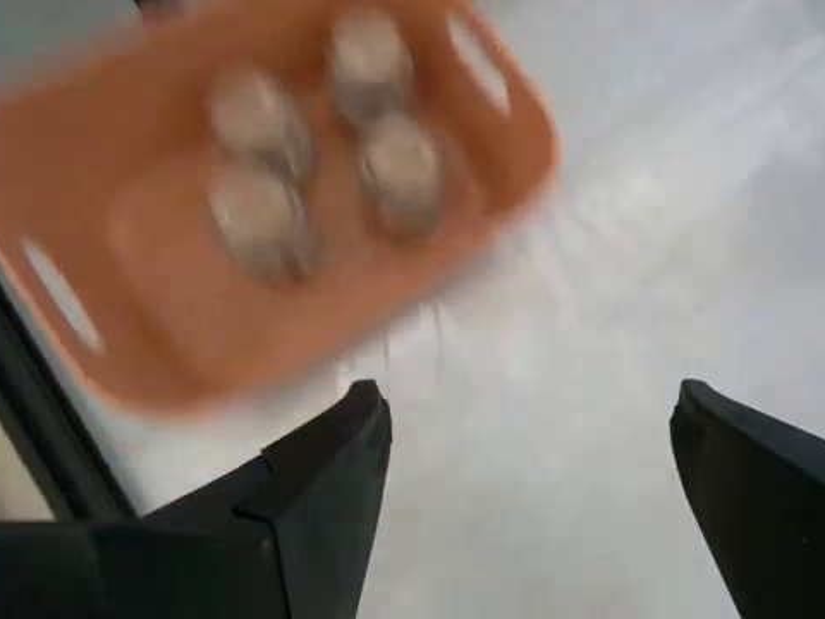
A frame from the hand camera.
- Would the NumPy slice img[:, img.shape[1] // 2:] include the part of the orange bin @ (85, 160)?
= no
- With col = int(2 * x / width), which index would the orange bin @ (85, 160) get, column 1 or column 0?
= column 0
